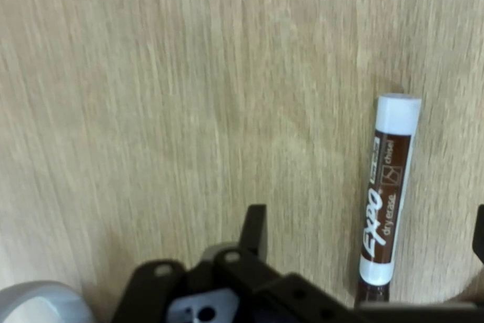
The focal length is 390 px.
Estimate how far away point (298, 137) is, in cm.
18.1
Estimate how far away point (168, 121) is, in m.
0.183
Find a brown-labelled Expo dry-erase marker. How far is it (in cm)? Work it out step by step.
Position in the image: (390, 195)
Edge pixels: (366, 197), (402, 201)
Size in pixels = sqrt((402 - 366)^2 + (201 - 197)^2) = 36 px
Physical size: about 1.6 cm
Distance = focal length * physical size / size in pixels = 390 * 1.6 / 36 = 17.3 cm
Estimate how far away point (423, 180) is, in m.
0.184
